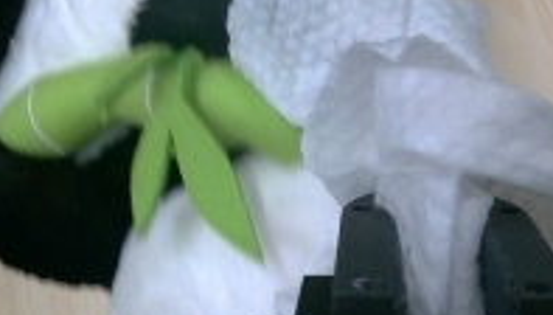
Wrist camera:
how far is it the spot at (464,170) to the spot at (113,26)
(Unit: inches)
approximately 4.2 inches
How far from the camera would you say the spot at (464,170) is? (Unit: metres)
approximately 0.094 metres
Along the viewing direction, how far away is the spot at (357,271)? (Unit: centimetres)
approximately 7.8 centimetres
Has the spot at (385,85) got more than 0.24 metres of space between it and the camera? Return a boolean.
false
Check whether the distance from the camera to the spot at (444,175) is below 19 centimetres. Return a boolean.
true
